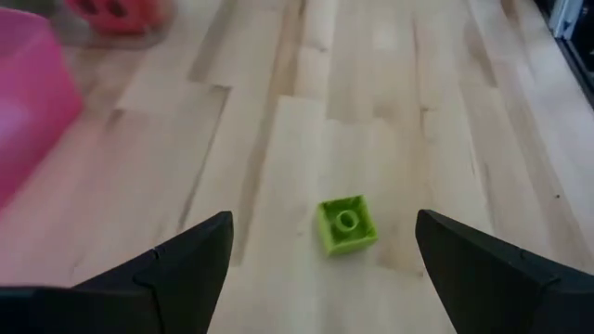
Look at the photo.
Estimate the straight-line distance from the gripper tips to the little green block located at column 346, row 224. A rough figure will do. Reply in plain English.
Distance from the claw tips to the little green block located at column 346, row 224 is estimated at 93mm.
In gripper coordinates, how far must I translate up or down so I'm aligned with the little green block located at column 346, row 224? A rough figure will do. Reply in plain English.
For the arm to point straight at the little green block located at column 346, row 224, its up/down shift in the gripper frame is 46mm down.
